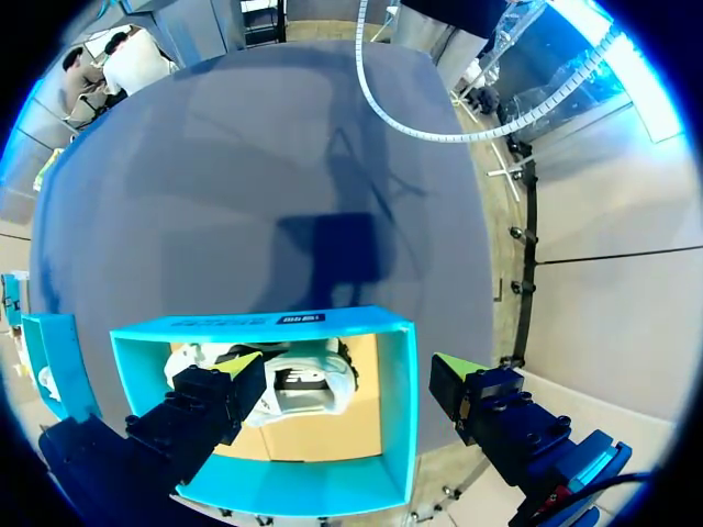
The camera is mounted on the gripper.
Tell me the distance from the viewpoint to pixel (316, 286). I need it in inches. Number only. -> 13.5
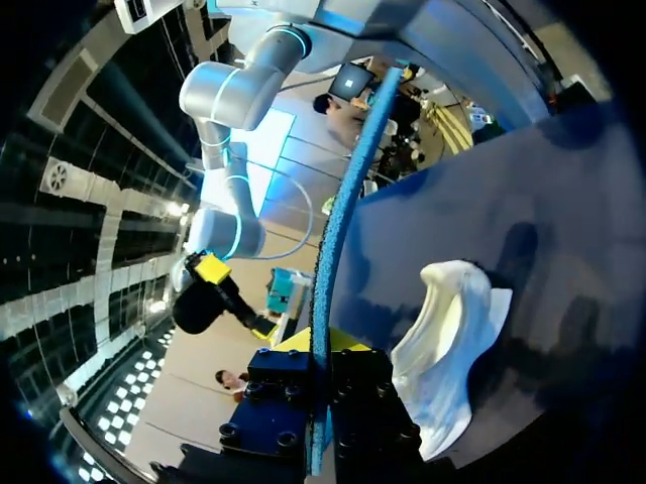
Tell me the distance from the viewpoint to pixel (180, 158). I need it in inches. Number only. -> 172.7
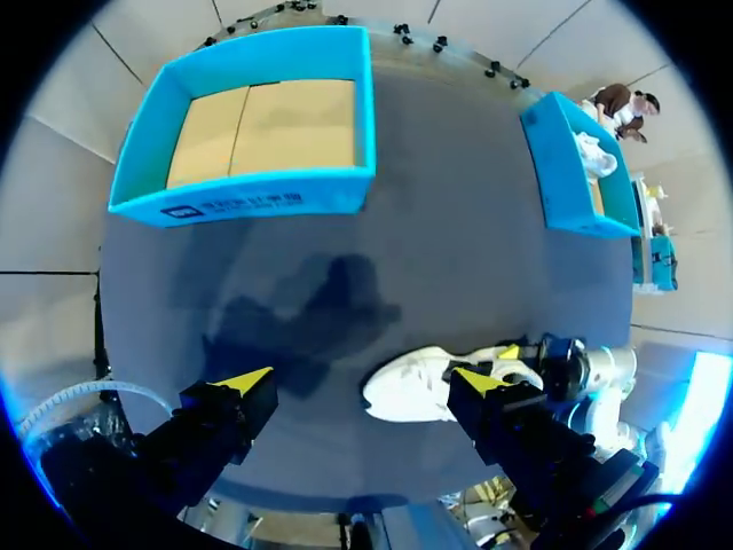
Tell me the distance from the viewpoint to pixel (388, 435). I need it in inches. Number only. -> 14.7
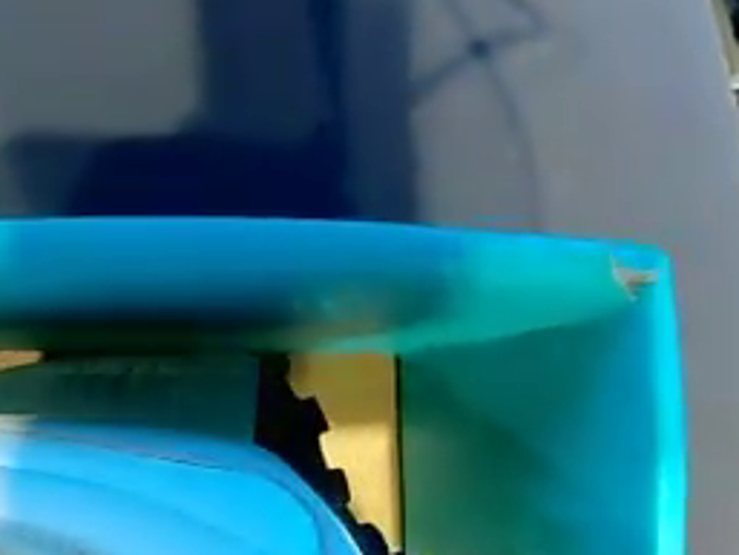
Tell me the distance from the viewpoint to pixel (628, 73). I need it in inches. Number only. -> 11.7
